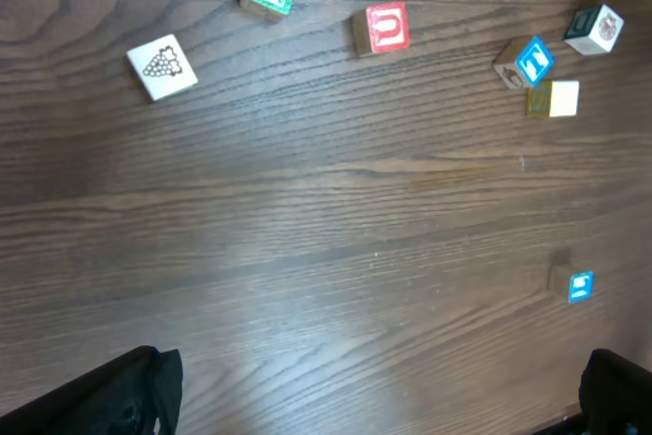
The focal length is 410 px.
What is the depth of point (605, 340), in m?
0.526
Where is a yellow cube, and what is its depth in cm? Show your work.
Position in the image: (552, 103)
Edges: (527, 99), (578, 99)
Size in the image = 578 − 527 = 51 px
True size ≈ 4.4 cm
Distance = focal length × true size ÷ size in the image = 410 × 4.4 ÷ 51 = 35.4 cm
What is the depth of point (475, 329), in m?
0.438
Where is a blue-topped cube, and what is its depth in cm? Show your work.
Position in the image: (523, 62)
Edges: (507, 46), (540, 80)
Size in the image = √((540 − 507)² + (80 − 46)²) = 47 px
True size ≈ 4.1 cm
Distance = focal length × true size ÷ size in the image = 410 × 4.1 ÷ 47 = 35.8 cm
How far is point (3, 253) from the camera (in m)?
0.270
